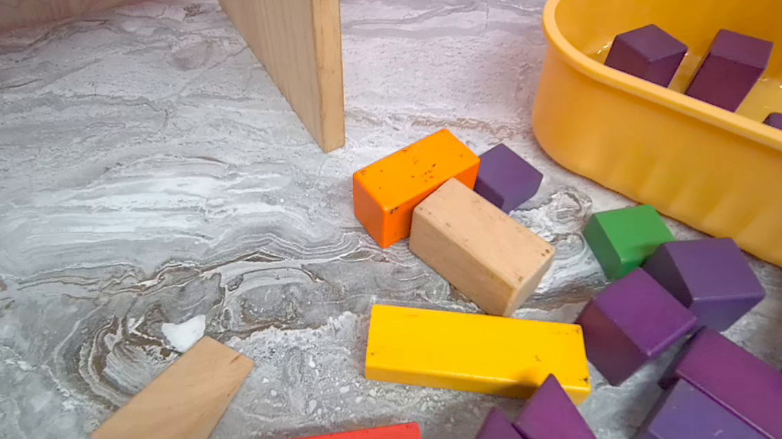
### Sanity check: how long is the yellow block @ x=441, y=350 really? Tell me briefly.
End to end, the yellow block @ x=441, y=350 spans about 9.0cm.

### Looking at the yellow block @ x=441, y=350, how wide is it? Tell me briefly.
The real width of the yellow block @ x=441, y=350 is roughly 3.2cm.

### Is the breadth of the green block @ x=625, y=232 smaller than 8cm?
Yes

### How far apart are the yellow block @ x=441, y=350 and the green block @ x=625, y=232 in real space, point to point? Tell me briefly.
Measured point to point, the yellow block @ x=441, y=350 and the green block @ x=625, y=232 are 11.0cm apart.

